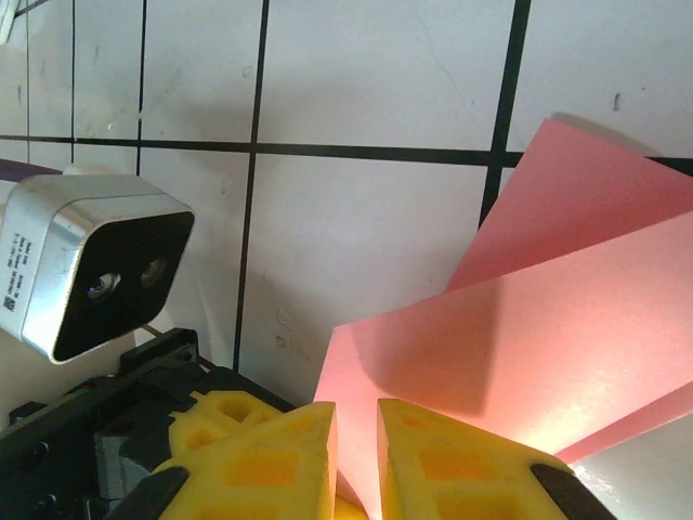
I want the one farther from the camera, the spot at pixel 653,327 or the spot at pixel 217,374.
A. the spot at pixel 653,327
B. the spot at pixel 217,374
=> B. the spot at pixel 217,374
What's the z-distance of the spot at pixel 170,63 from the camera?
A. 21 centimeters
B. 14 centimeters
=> A. 21 centimeters
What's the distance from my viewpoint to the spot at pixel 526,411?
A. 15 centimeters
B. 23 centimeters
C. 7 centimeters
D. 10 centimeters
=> D. 10 centimeters
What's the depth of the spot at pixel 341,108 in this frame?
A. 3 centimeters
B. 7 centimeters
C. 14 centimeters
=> C. 14 centimeters
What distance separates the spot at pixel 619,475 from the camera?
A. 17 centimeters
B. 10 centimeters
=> B. 10 centimeters
